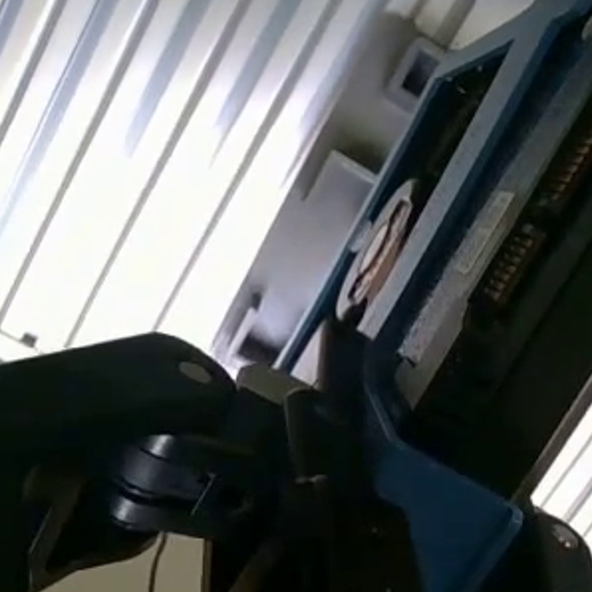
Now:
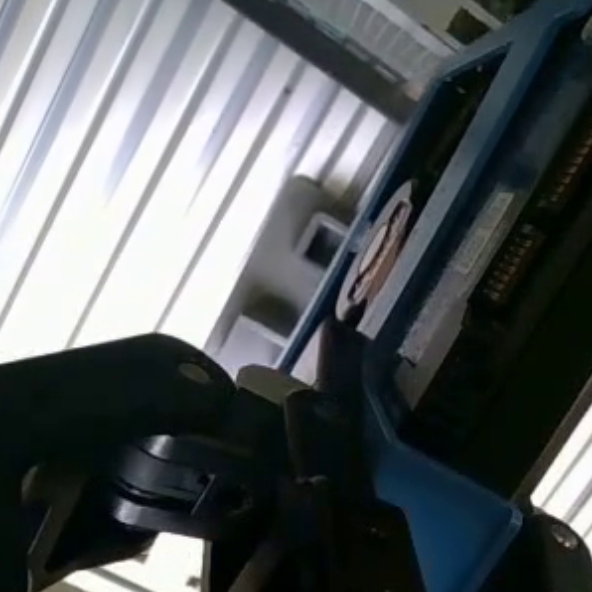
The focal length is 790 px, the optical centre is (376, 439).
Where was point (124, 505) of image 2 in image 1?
on the gripper
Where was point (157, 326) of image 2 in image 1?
[232, 176]
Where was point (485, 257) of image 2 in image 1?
moved
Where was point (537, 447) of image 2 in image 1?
moved
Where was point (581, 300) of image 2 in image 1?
moved
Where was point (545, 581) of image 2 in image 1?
on the gripper
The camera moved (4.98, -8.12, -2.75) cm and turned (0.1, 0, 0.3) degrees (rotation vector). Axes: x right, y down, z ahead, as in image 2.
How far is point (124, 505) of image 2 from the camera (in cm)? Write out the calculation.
In image 1: it moves with the camera, so can't triangulate
Estimated depth ~ 10.5 cm
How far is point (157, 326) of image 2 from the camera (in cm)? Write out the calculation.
In image 1: (232, 176)
Lens distortion: small
Corrected for the turn = (232, 176) rotated by (-0.1, 0, -0.3) degrees = (231, 178)
Parallax in y = 178 - 326 = -148 px
Pixels from centre = 178 - 439 = -261 px
Depth = (focal length * move down - pixels from centre * move ahead) / parallax = (790 * (-8.12) - (-261) * (-2.75)) / (-148) = (-6414.8 - 717.75) / (-148) = -7132.55 / (-148) = 48.2 cm
